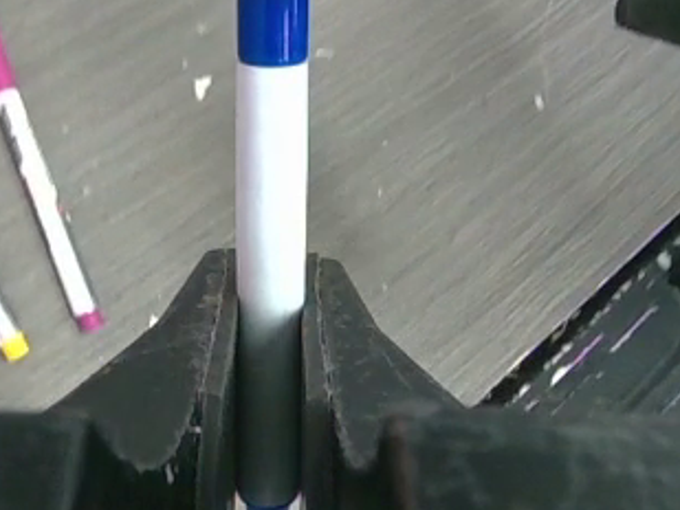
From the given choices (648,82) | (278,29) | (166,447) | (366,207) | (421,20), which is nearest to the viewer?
(166,447)

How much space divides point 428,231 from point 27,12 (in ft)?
0.676

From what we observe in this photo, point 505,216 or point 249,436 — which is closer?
point 249,436

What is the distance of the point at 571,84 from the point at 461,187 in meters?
0.097

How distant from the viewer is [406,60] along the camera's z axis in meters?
0.422

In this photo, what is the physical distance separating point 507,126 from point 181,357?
0.369 m

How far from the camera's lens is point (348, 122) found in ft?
1.321

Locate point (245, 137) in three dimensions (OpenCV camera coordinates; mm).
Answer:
(-12, -15, 106)

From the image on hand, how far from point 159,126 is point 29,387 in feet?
0.390

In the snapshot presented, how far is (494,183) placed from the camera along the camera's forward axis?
1.429ft

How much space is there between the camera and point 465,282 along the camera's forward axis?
421 mm

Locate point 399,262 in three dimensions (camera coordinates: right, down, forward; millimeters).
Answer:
(27, 3, 406)

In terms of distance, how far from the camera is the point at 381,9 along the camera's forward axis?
0.419 metres

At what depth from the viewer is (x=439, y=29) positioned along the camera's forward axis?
0.433 m

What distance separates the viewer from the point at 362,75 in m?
0.409

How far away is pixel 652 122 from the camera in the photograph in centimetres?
49.0

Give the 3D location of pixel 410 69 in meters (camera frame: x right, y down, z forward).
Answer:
(0.034, -0.092, 0.422)

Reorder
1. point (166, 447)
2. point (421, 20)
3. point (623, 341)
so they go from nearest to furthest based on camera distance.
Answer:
point (166, 447), point (421, 20), point (623, 341)

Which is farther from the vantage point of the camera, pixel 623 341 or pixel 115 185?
pixel 623 341

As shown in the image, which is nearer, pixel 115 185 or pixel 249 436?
pixel 249 436

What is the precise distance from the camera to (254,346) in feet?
0.381

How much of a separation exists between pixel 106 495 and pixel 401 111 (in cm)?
38.4

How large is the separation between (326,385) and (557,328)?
371 millimetres
